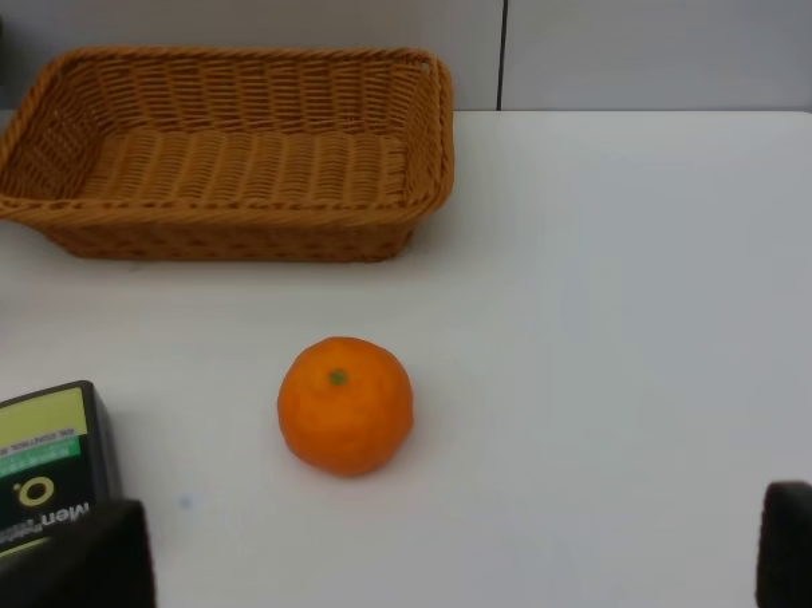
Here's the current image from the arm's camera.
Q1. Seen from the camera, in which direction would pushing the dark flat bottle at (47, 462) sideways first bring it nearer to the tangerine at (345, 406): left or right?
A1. right

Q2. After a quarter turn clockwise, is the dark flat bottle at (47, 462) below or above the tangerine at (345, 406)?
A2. above

